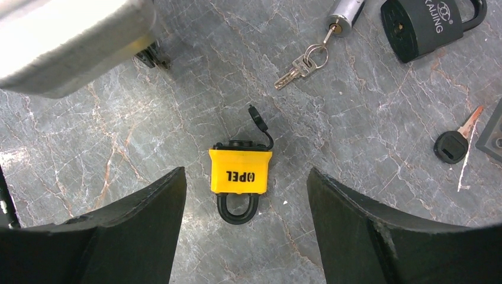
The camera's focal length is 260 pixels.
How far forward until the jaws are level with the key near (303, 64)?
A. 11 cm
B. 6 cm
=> A
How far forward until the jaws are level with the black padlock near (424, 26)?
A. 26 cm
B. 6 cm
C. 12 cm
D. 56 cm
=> C
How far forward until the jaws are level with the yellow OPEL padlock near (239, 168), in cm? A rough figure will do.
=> 3 cm
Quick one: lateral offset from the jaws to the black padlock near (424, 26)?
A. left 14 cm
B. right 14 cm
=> B
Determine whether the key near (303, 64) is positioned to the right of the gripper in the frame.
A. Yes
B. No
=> A
